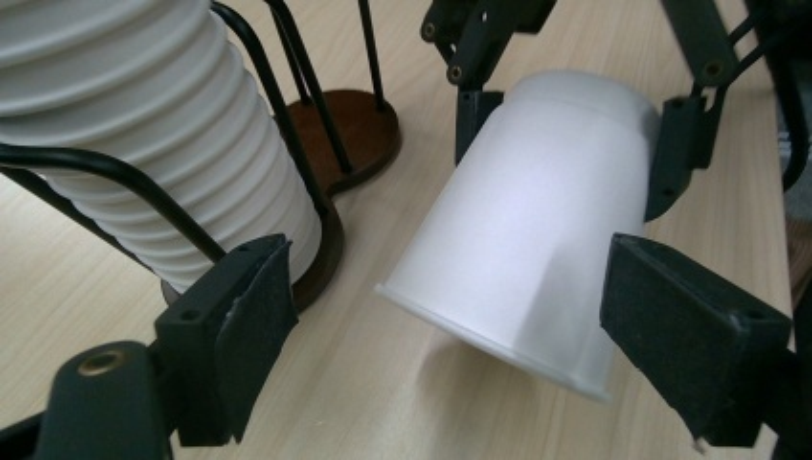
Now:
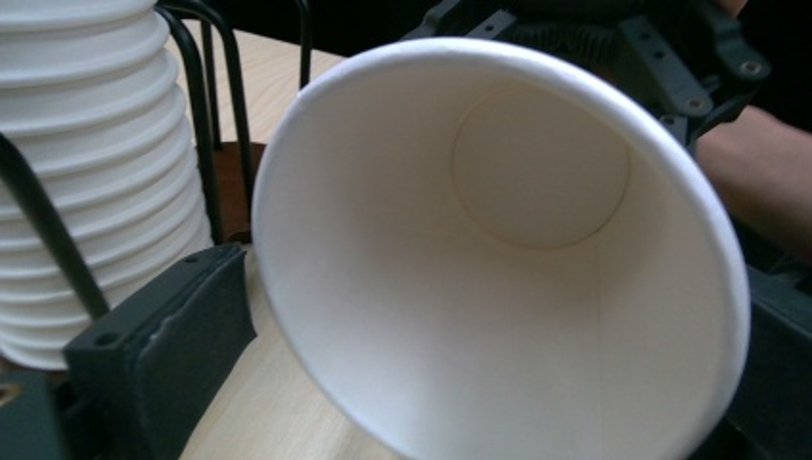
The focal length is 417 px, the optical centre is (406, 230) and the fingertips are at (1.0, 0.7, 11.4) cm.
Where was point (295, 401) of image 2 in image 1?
[397, 327]
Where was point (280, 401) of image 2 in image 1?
[386, 328]
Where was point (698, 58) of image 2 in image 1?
out of view
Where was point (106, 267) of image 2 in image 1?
[214, 224]
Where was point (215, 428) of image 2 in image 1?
[339, 349]
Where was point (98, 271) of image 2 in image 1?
[209, 229]
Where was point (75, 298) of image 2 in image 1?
[199, 252]
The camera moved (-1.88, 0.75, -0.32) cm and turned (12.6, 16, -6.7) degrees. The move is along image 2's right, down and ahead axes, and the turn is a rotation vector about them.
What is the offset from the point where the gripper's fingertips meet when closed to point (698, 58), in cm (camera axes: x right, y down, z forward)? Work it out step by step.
In image 1: out of view, so can't triangulate
Depth ≈ 13.7 cm
Right of the camera = (x - centre x) * depth / focal length = (698 - 406) * 13.7 / 417 = 9.6 cm
Down from the camera = (y - centre y) * depth / focal length = (58 - 230) * 13.7 / 417 = -5.7 cm
From the fingertips = (right, down, depth) - fingertips = (9.6, -5.7, 13.7) - (1.0, 0.7, 11.4) = (8.6, -6.4, 2.3) cm
Between the fingers? no
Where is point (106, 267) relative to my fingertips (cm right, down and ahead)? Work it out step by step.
In image 1: (214, 224)
Lens distortion: small
With the camera's turn undone = (214, 224) rotated by (-12.6, -16, 6.7) degrees = (38, 290)
Disparity in x = 38 - 106 = -68 px
Pixels from centre = 38 - 406 = -368 px
Depth = (focal length * move right - pixels from centre * move ahead) / disparity = (417 * (-1.88) - (-368) * (-0.32)) / (-68) = (-783.96 - 117.76) / (-68) = -901.72 / (-68) = 13.3 cm
Right of the camera = (x - centre x) * depth / focal length = (106 - 406) * 13.3 / 417 = -9.6 cm
Down from the camera = (y - centre y) * depth / focal length = (267 - 230) * 13.3 / 417 = 1.2 cm
From the fingertips = (right, down, depth) - fingertips = (-9.6, 1.2, 13.3) - (1.0, 0.7, 11.4) = (-10.6, 0.5, 1.9) cm
Between the fingers? no
